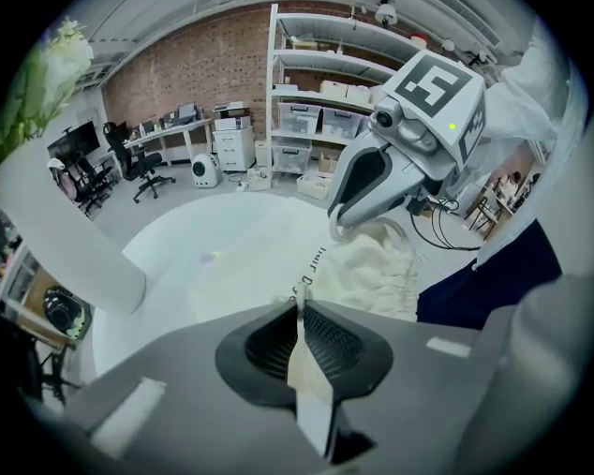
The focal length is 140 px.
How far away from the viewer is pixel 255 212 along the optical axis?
272mm

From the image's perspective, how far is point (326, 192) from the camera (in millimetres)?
1425

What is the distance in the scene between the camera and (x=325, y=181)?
4.944ft

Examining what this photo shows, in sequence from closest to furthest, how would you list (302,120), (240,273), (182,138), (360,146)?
(360,146) → (240,273) → (302,120) → (182,138)

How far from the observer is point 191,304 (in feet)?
0.50

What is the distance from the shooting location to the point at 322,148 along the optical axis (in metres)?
1.79

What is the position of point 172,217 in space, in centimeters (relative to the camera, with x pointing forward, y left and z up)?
(24.3, 26.4, 3.9)

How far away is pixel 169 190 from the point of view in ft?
4.88

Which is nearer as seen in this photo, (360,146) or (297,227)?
(360,146)

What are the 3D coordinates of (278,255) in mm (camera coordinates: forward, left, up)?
(193, 25, -25)

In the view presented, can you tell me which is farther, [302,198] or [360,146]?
[302,198]

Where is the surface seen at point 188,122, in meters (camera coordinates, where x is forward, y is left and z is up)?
(1.293, 1.476, 1.541)

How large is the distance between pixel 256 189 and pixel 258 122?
112.9 centimetres

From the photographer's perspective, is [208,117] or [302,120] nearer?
[302,120]

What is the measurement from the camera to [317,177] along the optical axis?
5.053 feet

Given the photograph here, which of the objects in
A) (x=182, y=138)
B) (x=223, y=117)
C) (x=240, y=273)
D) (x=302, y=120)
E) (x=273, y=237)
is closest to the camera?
(x=240, y=273)

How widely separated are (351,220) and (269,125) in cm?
162.6

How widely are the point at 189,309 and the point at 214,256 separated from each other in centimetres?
8.1

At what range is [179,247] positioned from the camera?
203 mm

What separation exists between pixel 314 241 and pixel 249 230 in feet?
0.35

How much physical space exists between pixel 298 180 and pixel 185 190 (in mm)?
1437

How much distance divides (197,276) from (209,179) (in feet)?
5.62

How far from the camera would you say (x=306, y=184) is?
145.2 centimetres
